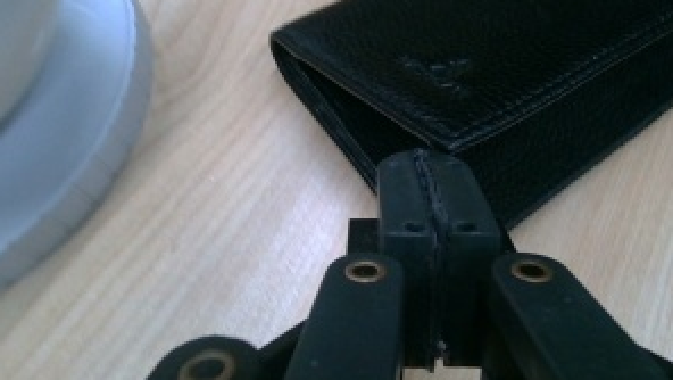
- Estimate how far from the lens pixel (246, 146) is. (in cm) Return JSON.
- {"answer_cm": 16.5}
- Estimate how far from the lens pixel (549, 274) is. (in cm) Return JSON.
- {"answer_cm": 7.0}
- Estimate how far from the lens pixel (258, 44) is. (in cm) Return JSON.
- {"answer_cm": 18.1}
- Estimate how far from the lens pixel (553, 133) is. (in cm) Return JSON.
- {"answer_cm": 15.9}
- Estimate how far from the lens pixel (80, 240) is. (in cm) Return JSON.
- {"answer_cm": 15.3}
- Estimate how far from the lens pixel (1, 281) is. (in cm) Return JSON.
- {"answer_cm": 14.5}
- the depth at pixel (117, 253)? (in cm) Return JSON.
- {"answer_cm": 15.1}
